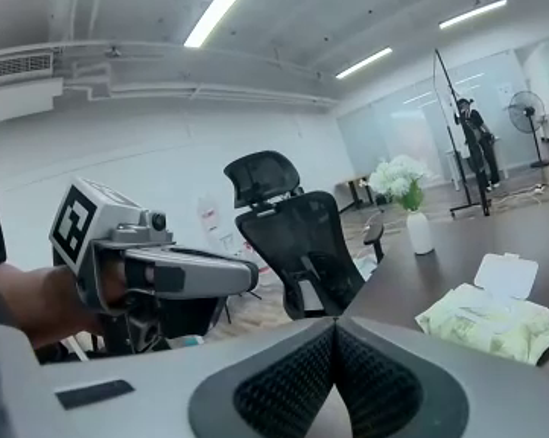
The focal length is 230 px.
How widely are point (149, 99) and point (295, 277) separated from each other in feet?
11.340

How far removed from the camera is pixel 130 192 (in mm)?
2811

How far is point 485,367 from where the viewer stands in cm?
4.2

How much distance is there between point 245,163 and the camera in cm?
87.7

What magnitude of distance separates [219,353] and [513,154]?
5383 mm

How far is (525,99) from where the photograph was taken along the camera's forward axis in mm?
2240

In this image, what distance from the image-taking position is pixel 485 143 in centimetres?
257.9

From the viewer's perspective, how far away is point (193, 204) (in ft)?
10.683

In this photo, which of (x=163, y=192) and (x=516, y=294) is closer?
(x=516, y=294)

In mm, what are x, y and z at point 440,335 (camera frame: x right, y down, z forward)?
(224, 173, 249)

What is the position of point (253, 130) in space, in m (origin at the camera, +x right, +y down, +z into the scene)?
(-0.432, -1.605, 4.093)

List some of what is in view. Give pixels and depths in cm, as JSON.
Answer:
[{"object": "pack", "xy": [493, 323], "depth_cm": 18.1}]

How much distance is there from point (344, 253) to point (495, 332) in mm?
778

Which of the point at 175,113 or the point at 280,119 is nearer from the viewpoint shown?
the point at 175,113

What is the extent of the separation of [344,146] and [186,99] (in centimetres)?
381.9

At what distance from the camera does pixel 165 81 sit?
2.958m

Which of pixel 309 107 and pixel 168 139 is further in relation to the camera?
pixel 309 107

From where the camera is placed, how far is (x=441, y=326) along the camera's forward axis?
0.820 ft
